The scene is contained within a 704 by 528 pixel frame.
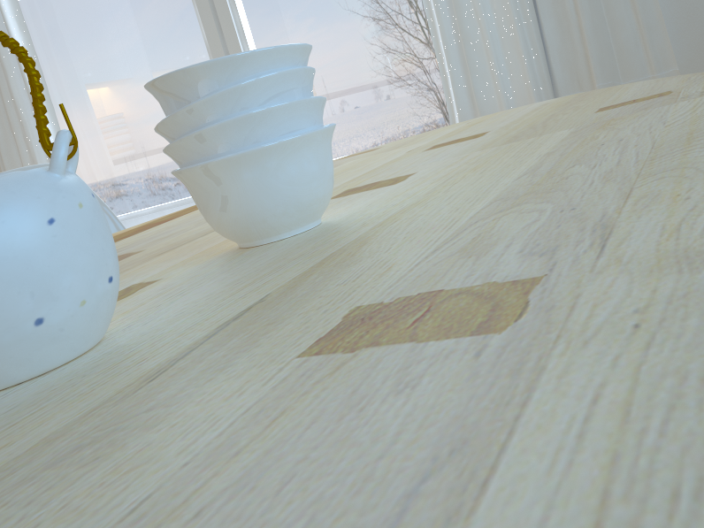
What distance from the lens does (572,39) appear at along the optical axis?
2.54 meters

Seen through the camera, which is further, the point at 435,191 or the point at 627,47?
the point at 627,47

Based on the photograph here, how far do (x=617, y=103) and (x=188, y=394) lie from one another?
2.81ft

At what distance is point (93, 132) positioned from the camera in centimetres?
376

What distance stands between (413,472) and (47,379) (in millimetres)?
274

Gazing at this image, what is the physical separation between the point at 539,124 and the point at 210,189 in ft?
1.83

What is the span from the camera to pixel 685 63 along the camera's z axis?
2.51m

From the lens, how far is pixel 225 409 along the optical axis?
0.93ft

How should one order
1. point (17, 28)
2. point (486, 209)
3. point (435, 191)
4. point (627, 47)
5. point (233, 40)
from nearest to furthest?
point (486, 209) → point (435, 191) → point (627, 47) → point (233, 40) → point (17, 28)

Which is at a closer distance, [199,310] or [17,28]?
[199,310]

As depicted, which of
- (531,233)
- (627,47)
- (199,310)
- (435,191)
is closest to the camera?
(531,233)

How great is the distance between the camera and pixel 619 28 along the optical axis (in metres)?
2.48

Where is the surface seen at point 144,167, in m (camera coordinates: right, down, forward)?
(-0.99, -0.46, 3.69)

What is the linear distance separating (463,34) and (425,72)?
0.33m

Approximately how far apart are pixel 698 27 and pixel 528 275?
8.14ft

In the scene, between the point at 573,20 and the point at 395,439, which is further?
the point at 573,20

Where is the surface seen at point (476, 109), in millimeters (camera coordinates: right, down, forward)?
(444, -552, 2766)

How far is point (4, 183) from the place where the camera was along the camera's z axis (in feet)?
1.32

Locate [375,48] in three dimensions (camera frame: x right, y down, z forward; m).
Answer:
(0.09, -0.85, 3.03)

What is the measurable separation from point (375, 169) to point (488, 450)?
915 mm

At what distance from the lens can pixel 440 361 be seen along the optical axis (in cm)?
27

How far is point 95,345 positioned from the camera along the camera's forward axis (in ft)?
1.49

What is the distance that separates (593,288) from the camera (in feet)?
0.98
